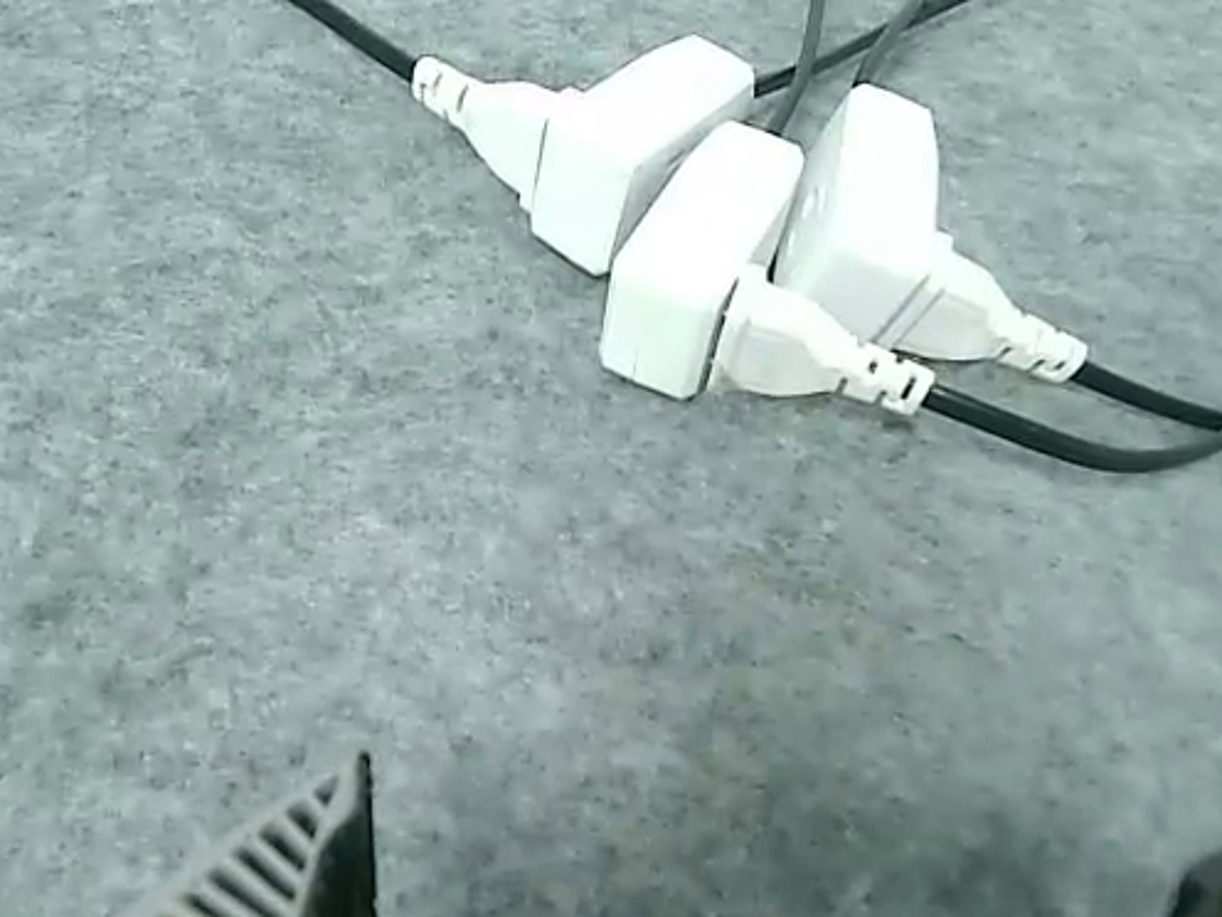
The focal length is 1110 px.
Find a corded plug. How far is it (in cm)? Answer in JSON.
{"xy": [865, 252], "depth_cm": 16.5}
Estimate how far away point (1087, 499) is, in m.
0.173
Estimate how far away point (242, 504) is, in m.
0.161
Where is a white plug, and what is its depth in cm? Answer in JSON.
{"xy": [718, 220], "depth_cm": 16.6}
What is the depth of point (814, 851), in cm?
15.3
